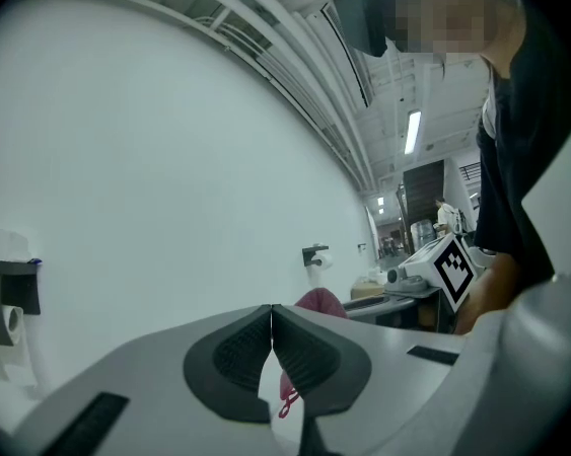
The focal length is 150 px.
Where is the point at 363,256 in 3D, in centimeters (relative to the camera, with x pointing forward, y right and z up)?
(247.8, 133.0, -48.3)

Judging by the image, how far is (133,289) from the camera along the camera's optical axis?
0.220m

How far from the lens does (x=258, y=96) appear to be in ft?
2.946

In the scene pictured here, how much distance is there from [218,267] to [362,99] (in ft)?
7.217

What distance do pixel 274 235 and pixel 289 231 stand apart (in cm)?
12.7

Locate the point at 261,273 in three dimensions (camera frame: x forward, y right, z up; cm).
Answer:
(54.5, -8.8, -16.6)

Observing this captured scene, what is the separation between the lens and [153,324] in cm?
23.1

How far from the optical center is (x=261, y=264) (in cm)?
55.5

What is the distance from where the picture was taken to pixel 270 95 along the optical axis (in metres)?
1.080

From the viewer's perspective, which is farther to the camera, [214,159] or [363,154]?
[363,154]

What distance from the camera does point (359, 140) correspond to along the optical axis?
1.995 metres

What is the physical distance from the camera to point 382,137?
7.811ft

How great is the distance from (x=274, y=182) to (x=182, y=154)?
46.1 centimetres

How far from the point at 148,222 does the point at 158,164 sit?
169mm

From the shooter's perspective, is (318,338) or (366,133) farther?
(366,133)

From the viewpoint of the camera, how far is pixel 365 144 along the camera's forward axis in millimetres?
2576

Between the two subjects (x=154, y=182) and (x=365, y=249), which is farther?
(x=365, y=249)

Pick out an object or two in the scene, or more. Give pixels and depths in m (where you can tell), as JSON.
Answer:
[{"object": "paper-roll holder", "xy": [316, 256], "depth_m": 0.798}, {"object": "strip light", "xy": [413, 133]}]
